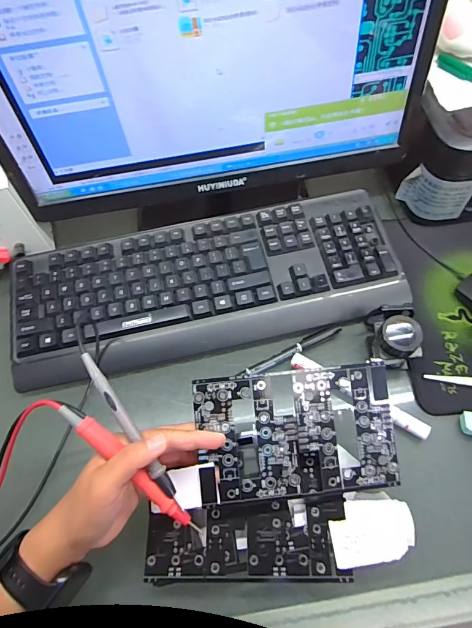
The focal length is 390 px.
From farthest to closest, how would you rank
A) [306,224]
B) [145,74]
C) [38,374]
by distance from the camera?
[306,224]
[38,374]
[145,74]

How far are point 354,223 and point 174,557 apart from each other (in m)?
0.384

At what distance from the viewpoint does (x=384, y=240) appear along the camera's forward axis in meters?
0.462

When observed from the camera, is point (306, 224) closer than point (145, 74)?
No

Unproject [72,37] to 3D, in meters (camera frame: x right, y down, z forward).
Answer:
(-0.136, -0.231, 0.328)

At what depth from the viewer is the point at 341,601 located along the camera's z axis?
12.65 inches

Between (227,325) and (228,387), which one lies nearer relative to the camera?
(228,387)

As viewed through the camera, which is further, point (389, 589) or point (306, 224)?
point (306, 224)

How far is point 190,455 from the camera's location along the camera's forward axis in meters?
0.339

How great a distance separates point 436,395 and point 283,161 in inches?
11.68

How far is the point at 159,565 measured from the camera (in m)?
0.321

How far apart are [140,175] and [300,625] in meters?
0.452

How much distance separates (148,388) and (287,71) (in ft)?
1.132

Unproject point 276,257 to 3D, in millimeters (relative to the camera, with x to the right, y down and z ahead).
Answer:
(46, -64, 447)

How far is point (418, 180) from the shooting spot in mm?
462

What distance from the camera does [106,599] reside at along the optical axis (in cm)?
32.7

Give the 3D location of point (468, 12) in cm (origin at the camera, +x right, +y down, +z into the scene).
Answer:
(24.3, -31.5, 41.1)

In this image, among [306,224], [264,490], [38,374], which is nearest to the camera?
[264,490]

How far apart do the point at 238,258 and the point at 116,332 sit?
15.6 centimetres

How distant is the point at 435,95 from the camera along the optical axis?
0.421 metres

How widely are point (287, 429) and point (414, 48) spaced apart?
1.222 feet

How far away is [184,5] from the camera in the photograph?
0.320 metres

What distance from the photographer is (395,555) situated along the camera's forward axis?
0.305m
